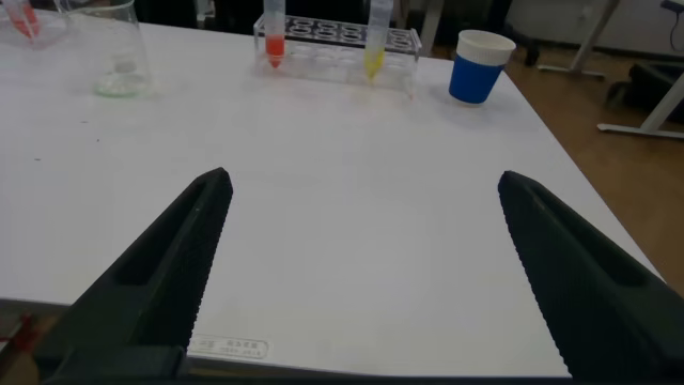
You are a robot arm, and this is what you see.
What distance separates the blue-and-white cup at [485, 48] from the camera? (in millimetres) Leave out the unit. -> 454
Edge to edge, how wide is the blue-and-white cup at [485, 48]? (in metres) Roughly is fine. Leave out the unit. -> 0.06
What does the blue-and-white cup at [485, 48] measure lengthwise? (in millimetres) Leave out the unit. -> 101
